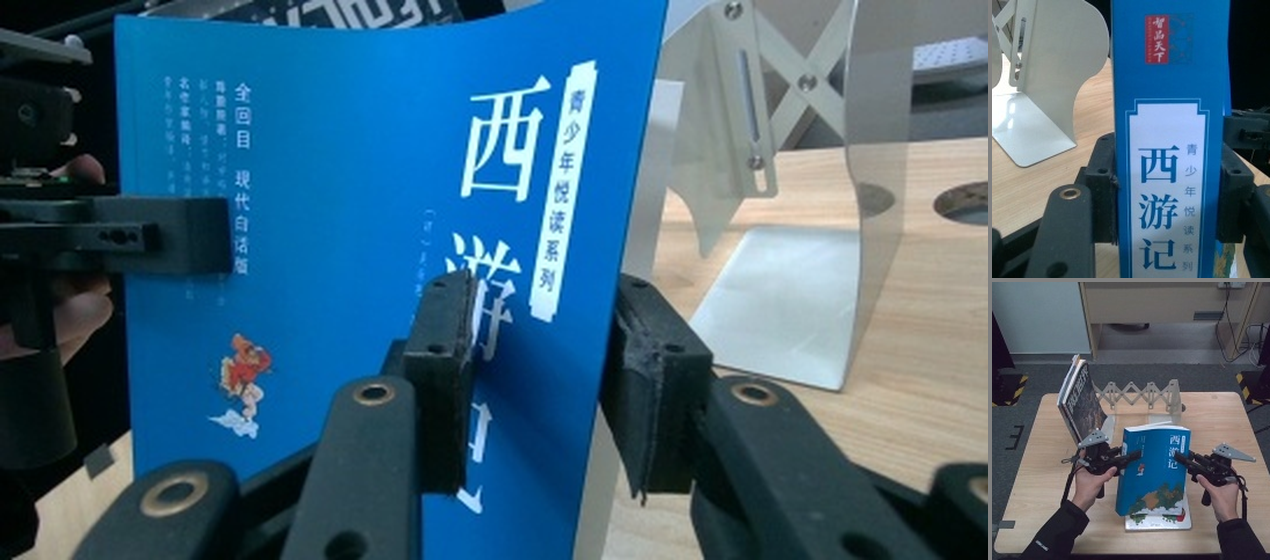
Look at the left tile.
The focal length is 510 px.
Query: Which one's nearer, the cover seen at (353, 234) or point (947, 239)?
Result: cover seen at (353, 234)
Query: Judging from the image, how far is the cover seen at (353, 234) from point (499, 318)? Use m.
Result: 0.067
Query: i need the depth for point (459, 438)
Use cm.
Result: 7.6
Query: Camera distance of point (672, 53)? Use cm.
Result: 27.3
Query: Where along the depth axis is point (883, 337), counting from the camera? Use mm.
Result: 245
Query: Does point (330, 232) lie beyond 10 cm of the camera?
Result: Yes.
